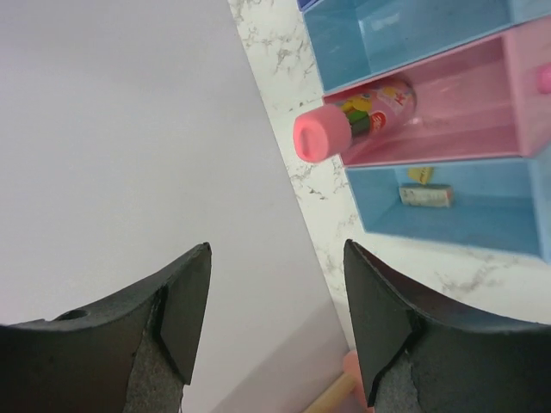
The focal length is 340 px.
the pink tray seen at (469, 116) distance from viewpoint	11 inches
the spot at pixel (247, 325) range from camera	21 inches
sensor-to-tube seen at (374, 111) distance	11 inches
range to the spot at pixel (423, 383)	3 inches
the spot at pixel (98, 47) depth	16 inches
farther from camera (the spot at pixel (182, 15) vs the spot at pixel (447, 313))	the spot at pixel (182, 15)
